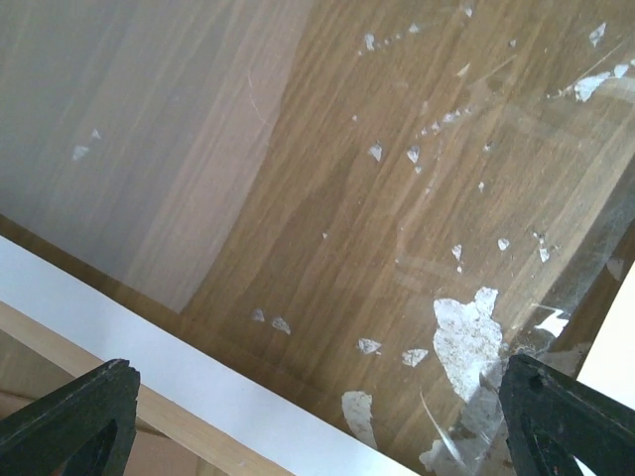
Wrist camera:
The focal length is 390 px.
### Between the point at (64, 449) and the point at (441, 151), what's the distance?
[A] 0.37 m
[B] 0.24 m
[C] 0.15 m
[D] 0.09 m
C

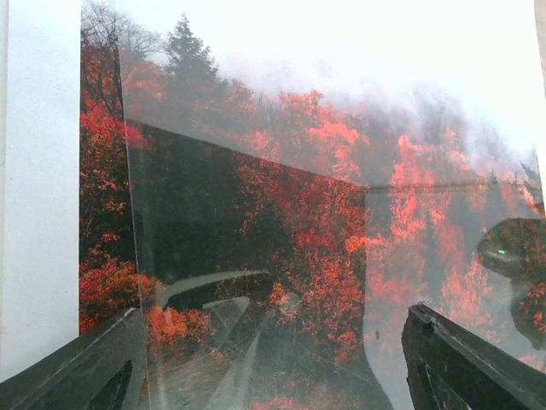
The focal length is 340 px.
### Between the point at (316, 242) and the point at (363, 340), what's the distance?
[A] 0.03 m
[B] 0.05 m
B

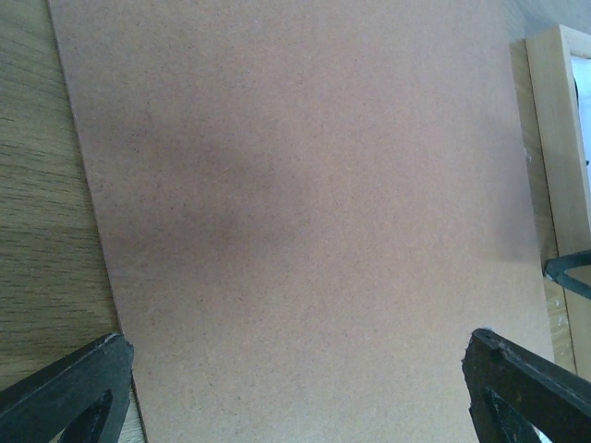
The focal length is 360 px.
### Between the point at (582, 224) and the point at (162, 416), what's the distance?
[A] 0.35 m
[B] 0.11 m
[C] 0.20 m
A

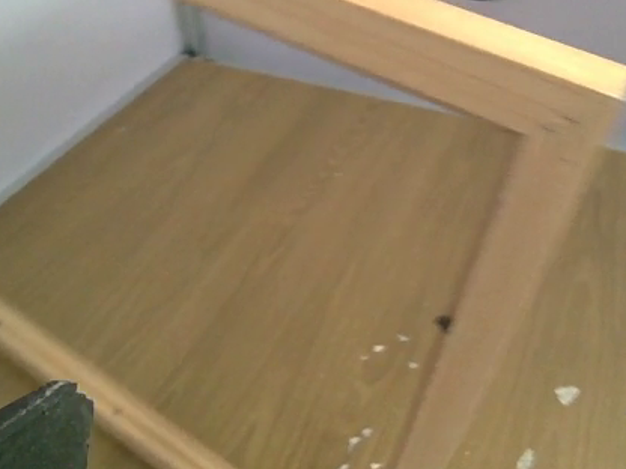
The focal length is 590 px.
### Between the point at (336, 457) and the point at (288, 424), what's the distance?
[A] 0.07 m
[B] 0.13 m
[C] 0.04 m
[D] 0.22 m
C

